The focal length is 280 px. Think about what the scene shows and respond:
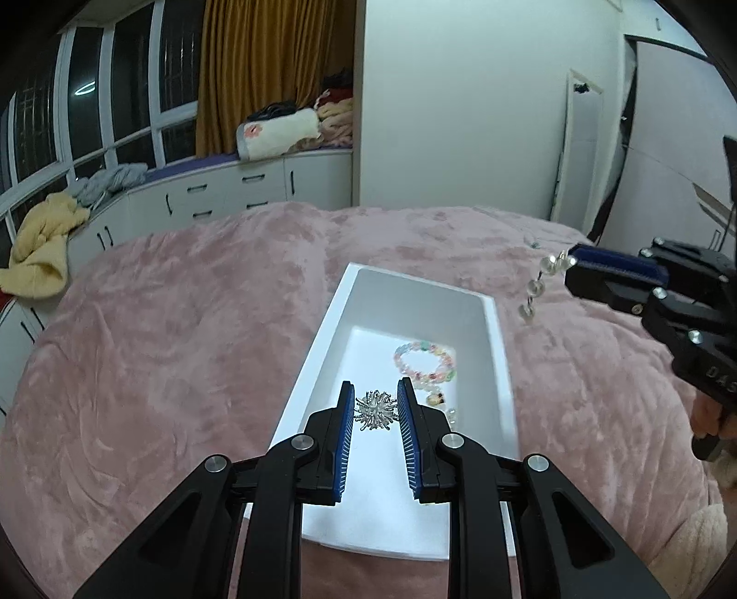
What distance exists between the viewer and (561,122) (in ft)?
3.453

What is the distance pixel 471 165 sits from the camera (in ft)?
3.933

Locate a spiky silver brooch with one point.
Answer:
(376, 410)

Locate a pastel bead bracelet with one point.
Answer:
(425, 362)

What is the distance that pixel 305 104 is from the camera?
53.01 inches

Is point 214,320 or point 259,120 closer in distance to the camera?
point 214,320

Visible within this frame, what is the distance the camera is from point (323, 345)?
24.0 cm

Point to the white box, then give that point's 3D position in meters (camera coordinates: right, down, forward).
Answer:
(500, 350), at (0.130, 0.033, 0.263)

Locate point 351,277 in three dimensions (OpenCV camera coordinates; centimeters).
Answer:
(-2.3, -4.6, 31.9)

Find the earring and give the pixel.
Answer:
[537,287]

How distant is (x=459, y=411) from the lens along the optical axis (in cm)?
31.1

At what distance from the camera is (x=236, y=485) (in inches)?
2.48

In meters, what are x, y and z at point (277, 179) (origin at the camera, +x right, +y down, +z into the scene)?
(-0.517, -0.764, 1.359)

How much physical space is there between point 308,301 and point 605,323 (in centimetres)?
59.6

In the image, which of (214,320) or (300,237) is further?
(300,237)

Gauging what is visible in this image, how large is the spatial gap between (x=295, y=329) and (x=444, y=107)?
3.987 feet

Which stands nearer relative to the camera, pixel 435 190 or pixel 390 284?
pixel 390 284

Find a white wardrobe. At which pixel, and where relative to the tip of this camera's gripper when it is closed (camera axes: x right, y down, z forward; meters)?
[461,114], offset (0.412, -0.970, 0.877)

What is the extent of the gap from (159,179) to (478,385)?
1882 mm

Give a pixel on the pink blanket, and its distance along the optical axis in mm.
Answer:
[184,322], 385 mm

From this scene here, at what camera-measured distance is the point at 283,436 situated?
17.3cm

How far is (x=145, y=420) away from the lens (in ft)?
0.879

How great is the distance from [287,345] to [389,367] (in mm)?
130
